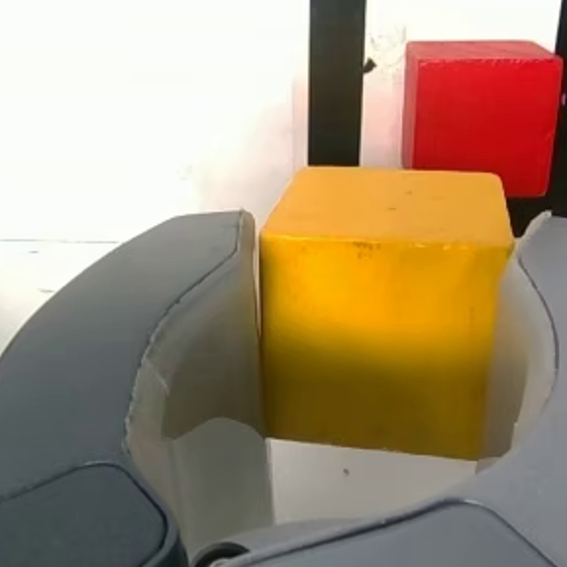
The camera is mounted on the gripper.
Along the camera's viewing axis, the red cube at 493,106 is 8 inches out.
